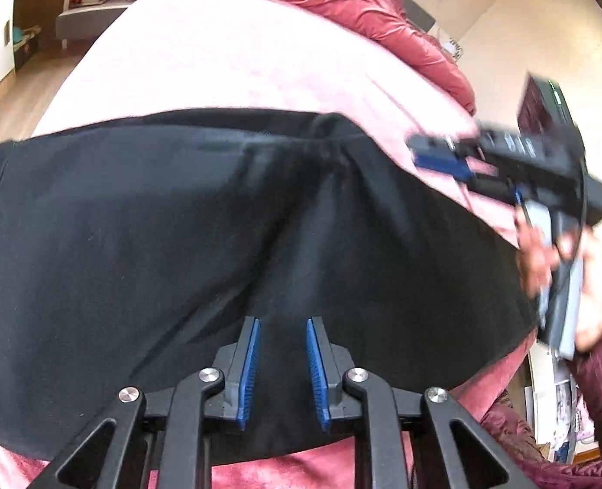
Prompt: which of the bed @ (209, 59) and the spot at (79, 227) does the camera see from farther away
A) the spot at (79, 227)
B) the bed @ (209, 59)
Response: B) the bed @ (209, 59)

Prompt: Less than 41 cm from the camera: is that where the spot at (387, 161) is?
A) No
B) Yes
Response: B) Yes

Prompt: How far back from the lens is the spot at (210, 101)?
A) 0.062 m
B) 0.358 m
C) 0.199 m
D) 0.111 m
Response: C) 0.199 m

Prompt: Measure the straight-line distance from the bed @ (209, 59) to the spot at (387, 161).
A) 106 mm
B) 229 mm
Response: B) 229 mm

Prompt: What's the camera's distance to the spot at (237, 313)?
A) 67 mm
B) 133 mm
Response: B) 133 mm

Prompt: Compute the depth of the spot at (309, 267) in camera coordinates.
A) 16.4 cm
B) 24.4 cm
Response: A) 16.4 cm

